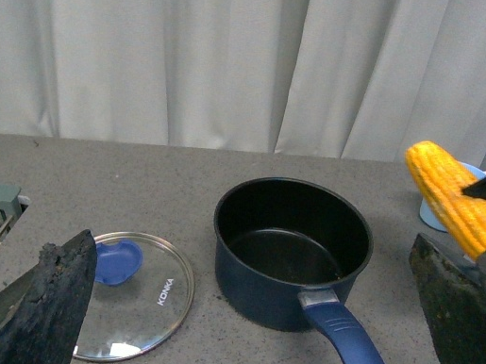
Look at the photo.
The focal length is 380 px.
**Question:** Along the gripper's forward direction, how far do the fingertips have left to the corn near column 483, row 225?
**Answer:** About 13.4 cm

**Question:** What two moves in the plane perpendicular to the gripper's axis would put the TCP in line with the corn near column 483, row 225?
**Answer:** 18.1 cm to the right, 9.7 cm down

